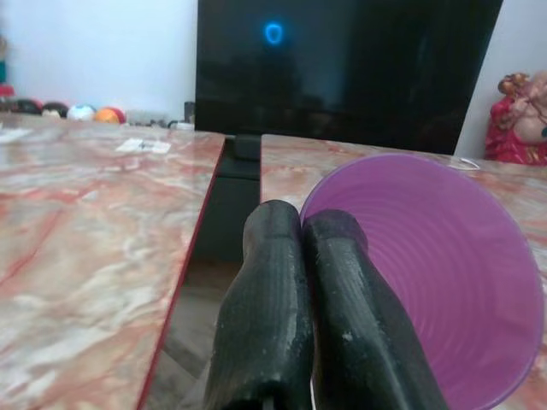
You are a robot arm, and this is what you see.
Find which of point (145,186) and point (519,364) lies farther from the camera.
point (145,186)
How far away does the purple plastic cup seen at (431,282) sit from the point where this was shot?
approx. 13 centimetres
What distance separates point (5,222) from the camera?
approx. 39 centimetres
